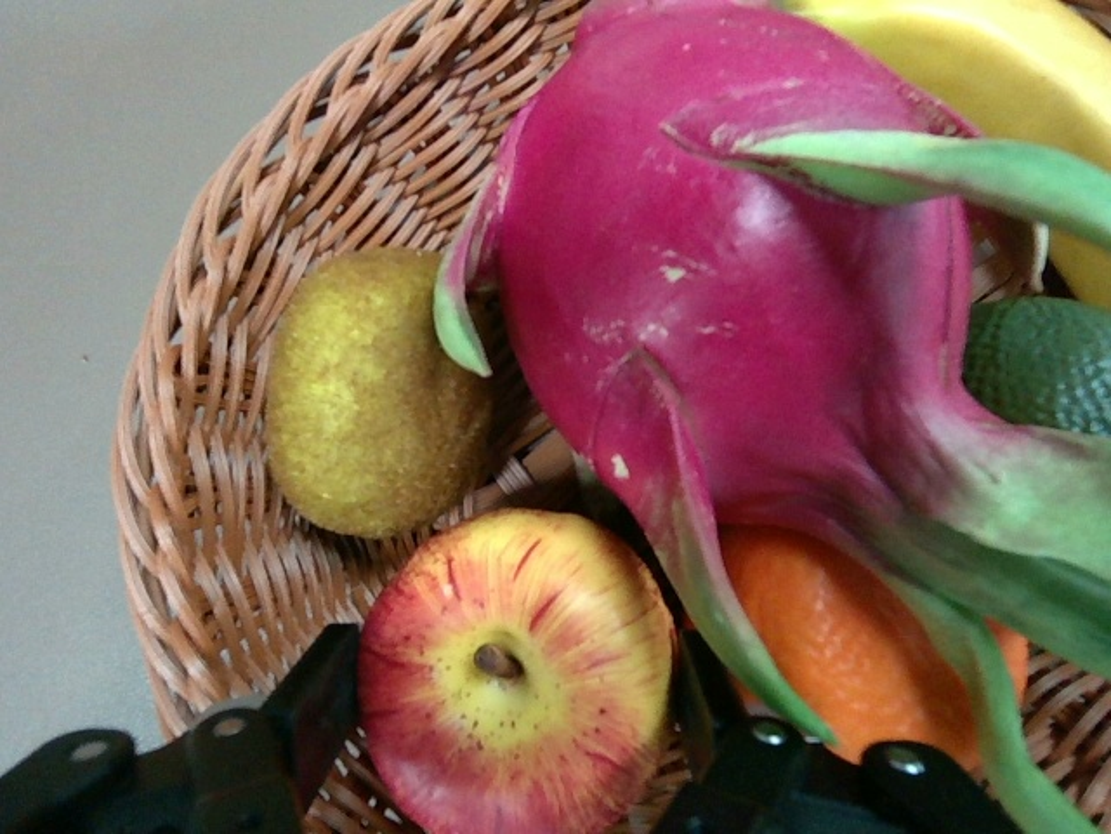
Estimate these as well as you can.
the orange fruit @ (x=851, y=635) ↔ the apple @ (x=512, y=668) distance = 7 cm
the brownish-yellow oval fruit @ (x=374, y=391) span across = 5 cm
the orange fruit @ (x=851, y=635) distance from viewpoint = 13 cm
